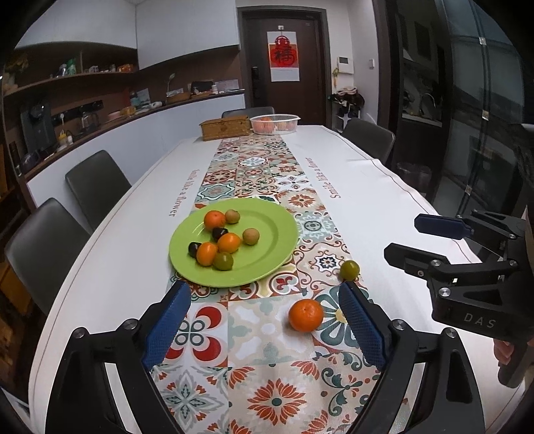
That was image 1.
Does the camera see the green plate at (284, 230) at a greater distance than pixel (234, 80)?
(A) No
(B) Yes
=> A
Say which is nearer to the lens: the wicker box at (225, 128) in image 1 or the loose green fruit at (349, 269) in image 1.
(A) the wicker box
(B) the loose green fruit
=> B
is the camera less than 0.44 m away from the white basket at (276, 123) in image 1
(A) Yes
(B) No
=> B
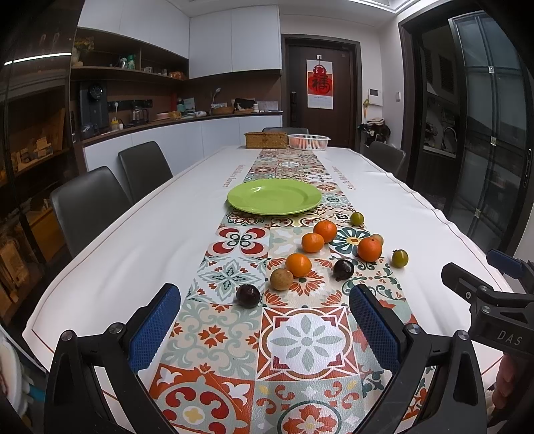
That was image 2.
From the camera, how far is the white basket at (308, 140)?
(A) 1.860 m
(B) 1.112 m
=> B
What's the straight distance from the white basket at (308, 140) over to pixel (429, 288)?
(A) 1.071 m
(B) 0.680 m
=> A
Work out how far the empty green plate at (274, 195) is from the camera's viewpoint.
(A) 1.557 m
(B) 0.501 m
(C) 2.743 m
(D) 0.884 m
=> B
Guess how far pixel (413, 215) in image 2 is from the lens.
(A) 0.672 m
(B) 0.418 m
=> B
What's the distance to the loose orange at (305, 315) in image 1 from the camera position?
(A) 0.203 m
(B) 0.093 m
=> A
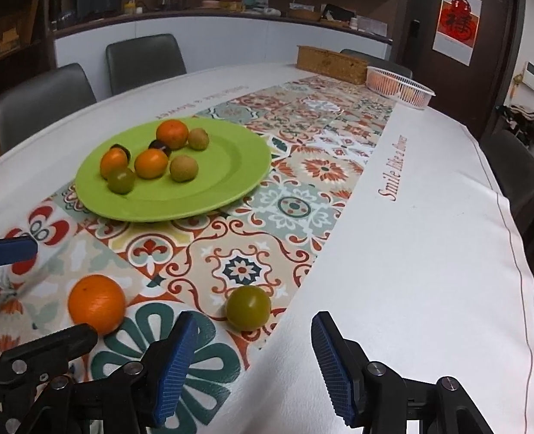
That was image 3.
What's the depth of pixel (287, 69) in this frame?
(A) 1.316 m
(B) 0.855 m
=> B
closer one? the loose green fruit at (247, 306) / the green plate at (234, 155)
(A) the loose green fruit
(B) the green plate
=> A
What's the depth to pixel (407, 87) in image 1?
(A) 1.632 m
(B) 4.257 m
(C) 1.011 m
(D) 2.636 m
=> A
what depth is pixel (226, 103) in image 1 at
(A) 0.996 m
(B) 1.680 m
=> B
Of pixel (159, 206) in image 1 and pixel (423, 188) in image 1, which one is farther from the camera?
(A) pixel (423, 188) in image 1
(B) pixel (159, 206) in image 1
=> A
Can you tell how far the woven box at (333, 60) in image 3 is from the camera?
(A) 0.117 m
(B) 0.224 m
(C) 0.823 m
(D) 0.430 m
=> C
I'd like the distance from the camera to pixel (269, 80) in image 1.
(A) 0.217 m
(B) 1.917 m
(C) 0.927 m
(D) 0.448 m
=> B
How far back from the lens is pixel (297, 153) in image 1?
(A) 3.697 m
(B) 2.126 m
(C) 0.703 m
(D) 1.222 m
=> C
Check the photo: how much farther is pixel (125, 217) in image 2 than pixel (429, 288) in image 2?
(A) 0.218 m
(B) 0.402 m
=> A
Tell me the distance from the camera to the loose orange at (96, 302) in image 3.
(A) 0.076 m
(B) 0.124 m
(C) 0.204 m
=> B
